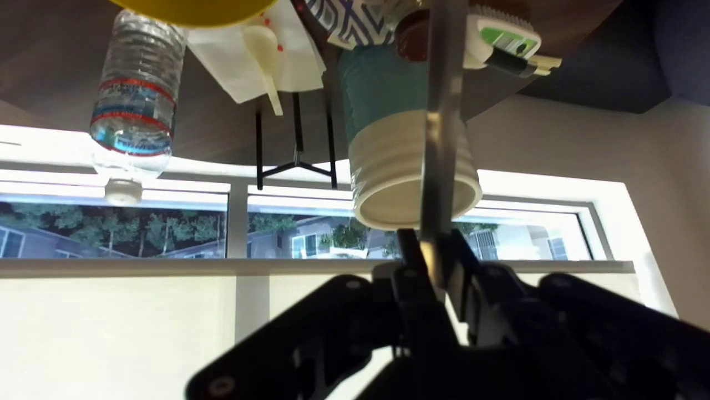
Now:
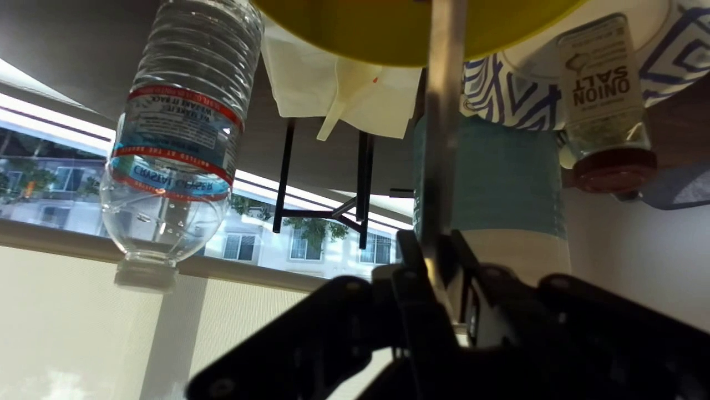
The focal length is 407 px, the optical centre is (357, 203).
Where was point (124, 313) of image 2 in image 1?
[207, 313]
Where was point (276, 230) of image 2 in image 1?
[260, 188]
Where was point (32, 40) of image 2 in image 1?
[74, 104]
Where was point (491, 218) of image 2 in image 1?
[378, 113]
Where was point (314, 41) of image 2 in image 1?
[189, 24]
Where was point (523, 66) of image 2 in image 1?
out of view
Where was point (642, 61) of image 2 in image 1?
out of view
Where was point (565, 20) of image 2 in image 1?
out of view
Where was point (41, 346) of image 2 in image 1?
[153, 347]
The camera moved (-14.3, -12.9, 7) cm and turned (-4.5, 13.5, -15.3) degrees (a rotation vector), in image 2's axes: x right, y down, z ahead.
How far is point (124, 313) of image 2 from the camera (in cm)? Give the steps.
Same point in image 1: (207, 313)
Lens distortion: small
Corrected for the turn = (207, 313) rotated by (4.5, -13.5, 15.3) degrees = (66, 230)
Shift in y = 230 − 313 = -83 px
Pixels from centre = 230 − 203 = 27 px
Depth = (focal length × move down − pixels from centre × move ahead) ÷ shift = (407 × (-12.9) − 27 × 7) ÷ (-83) = (-5250.3 − 189) ÷ (-83) = -5439.3 ÷ (-83) = 65.5 cm
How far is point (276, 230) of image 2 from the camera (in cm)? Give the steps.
Same point in image 1: (260, 188)
Lens distortion: small
Corrected for the turn = (260, 188) rotated by (4.5, -13.5, 15.3) degrees = (163, 112)
Shift in y = 112 − 230 = -118 px
Pixels from centre = 112 − 203 = -91 px
Depth = (focal length × move down − pixels from centre × move ahead) ÷ shift = (407 × (-12.9) − (-91) × 7) ÷ (-118) = (-5250.3 − (-637)) ÷ (-118) = -4613.3 ÷ (-118) = 39.1 cm
